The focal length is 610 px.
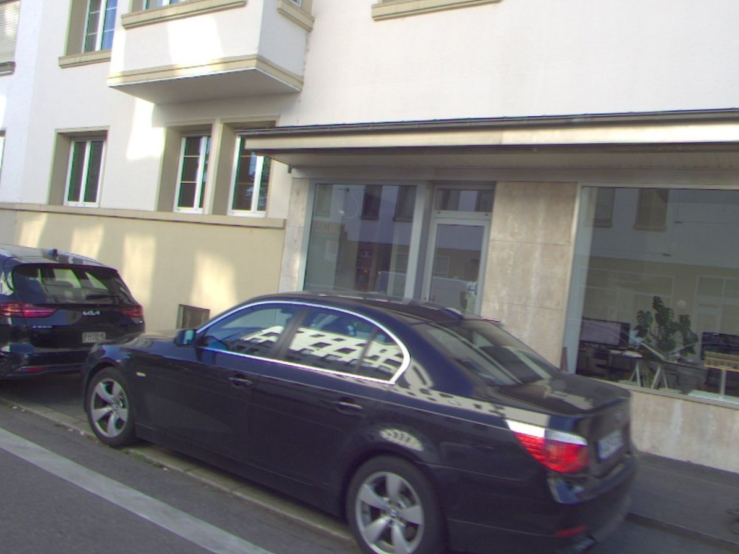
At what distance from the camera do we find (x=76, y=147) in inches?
551

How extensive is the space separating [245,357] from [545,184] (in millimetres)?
4306

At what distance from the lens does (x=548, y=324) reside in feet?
22.9

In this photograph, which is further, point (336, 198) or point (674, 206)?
point (674, 206)

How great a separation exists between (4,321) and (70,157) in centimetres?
898

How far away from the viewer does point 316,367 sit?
403 cm

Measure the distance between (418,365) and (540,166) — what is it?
14.1 feet

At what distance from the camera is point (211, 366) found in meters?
4.33

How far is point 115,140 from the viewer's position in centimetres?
1233

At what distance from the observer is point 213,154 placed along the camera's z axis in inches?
420

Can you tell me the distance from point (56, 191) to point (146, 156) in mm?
3248

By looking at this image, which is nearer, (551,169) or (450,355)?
(450,355)

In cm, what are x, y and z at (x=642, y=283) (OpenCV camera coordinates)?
(512, 12, 1107)

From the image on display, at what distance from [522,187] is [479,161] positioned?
60 cm

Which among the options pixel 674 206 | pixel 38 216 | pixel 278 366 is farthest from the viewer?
pixel 38 216

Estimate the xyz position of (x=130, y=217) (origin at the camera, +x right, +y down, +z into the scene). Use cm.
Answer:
(-441, -106, 1174)

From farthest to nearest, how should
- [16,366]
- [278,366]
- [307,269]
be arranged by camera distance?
[307,269], [16,366], [278,366]

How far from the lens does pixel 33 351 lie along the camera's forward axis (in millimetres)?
6019

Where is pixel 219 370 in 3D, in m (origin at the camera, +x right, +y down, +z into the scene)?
(-1.11, 0.67, 4.65)

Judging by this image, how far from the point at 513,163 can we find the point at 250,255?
4.66m

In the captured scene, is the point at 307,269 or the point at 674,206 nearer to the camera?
the point at 307,269

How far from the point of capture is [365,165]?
8.51 meters

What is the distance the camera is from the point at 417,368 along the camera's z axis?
11.8 feet
